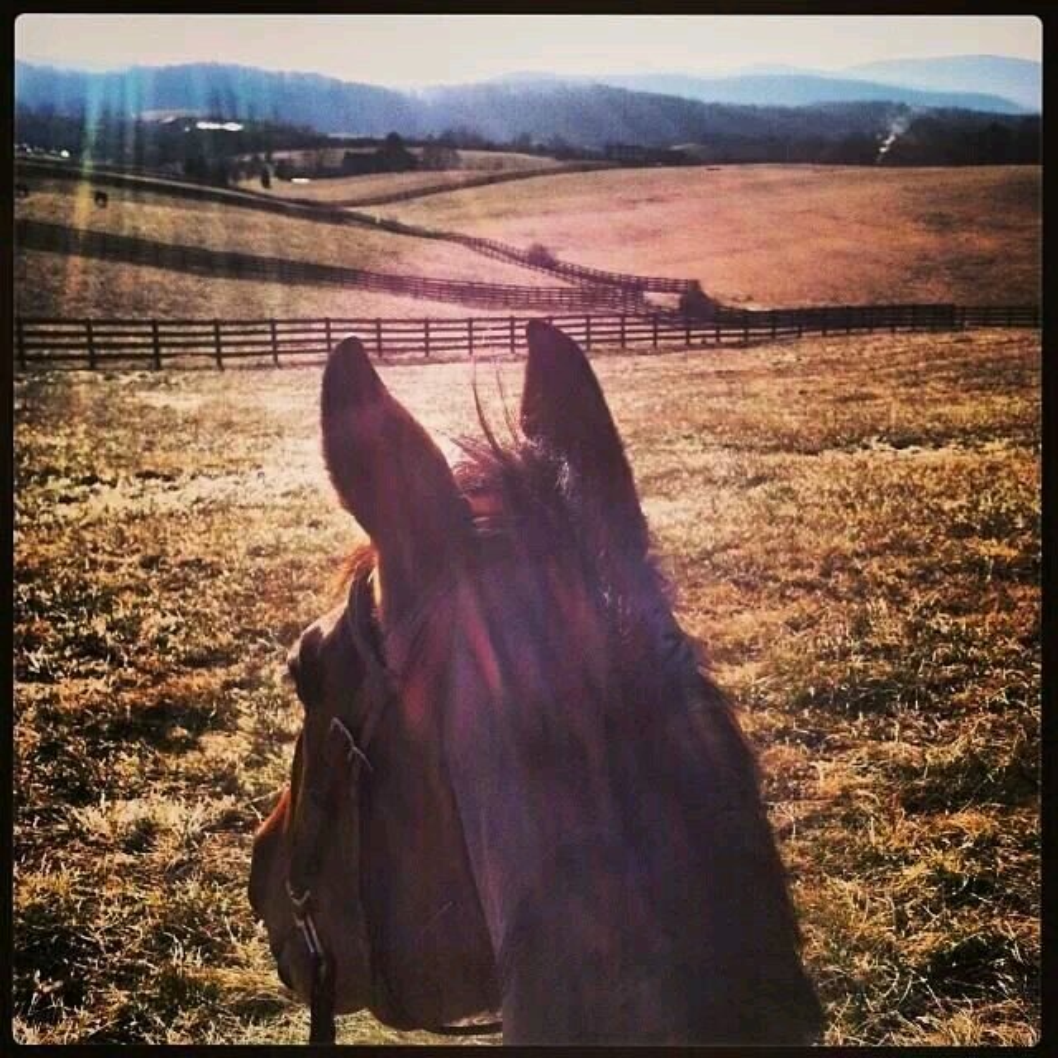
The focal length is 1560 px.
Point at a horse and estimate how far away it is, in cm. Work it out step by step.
Position in the image: (516, 752)
Edges: (357, 341), (595, 1040)
Size in the image = sqrt((595 - 357)^2 + (1040 - 341)^2) = 738 px
True size ≈ 68.0 cm
Depth = focal length * true size / size in the image = 1560 * 68.0 / 738 = 143.7 cm
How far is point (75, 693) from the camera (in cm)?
196.3
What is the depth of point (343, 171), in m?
1.976
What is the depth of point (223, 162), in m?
1.972
